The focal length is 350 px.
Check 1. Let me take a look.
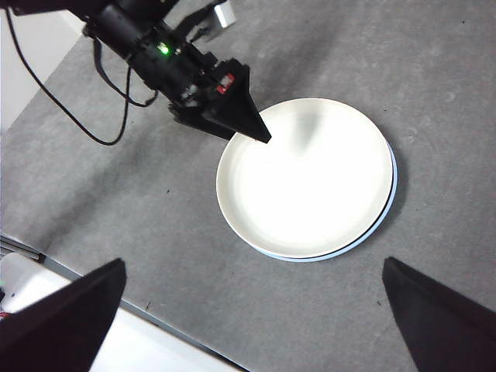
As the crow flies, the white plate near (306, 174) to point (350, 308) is 16 centimetres.
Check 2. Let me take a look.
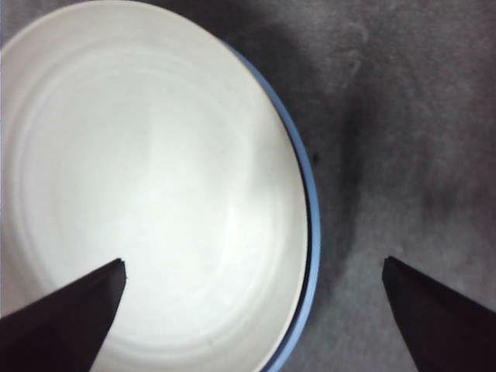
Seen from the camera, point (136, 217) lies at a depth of 20 centimetres.
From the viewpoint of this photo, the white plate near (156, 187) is 20 centimetres away.
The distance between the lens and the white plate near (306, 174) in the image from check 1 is 43 centimetres.
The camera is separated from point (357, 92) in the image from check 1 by 47 centimetres.
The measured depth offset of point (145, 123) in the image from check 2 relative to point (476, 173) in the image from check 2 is 6 centimetres.
